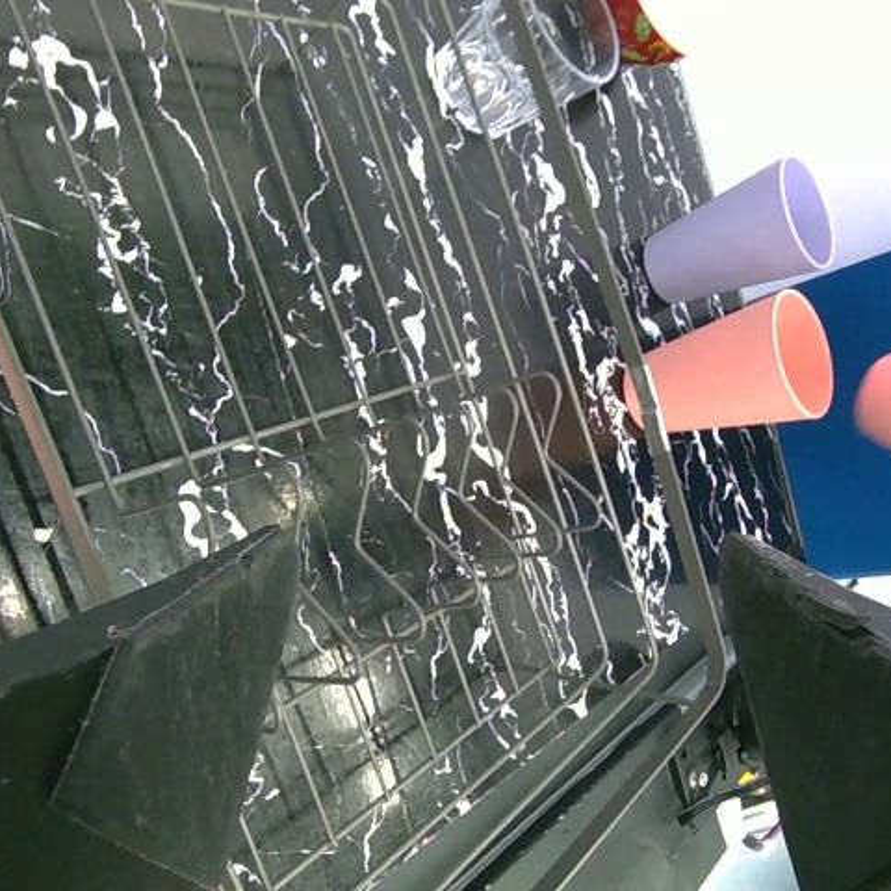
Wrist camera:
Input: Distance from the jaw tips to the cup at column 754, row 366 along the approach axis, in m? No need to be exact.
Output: 0.26
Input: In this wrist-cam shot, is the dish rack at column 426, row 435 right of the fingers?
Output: No
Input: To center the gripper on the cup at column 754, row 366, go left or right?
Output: right
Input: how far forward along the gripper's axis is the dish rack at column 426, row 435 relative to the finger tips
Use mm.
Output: 184
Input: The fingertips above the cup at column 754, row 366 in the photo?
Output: No
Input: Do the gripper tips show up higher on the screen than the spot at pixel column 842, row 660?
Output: Yes
